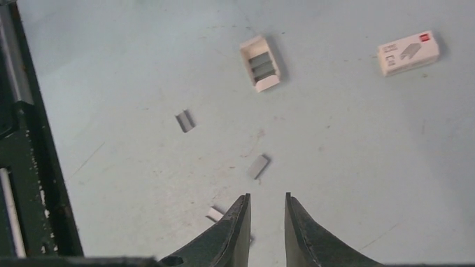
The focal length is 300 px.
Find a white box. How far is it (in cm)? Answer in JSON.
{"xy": [412, 52], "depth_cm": 30.9}
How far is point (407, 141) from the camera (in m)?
0.315
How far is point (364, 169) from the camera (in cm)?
32.0
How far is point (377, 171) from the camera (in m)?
0.317
